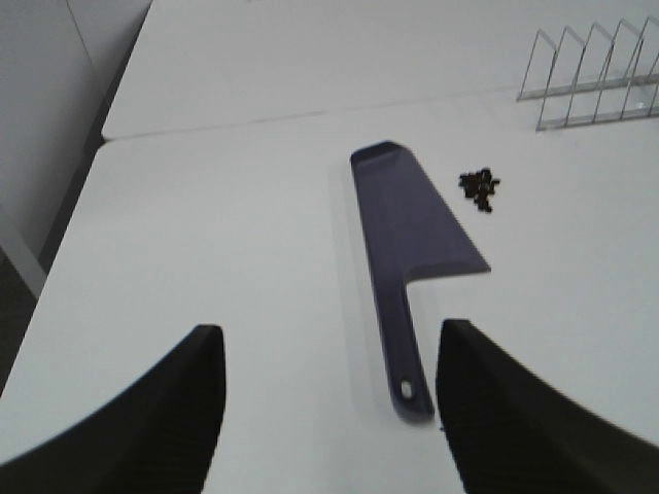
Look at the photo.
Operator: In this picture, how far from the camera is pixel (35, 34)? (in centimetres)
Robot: I'd estimate 69.5 centimetres.
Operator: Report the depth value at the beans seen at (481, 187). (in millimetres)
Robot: That's 542 millimetres.
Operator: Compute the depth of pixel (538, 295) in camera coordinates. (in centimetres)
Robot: Somewhere near 44.4 centimetres.
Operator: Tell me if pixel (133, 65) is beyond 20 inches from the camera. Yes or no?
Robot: Yes.
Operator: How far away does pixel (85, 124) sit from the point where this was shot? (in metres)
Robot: Pixel (85, 124) sits about 0.809 metres away.
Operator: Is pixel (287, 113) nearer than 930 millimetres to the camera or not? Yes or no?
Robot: Yes.
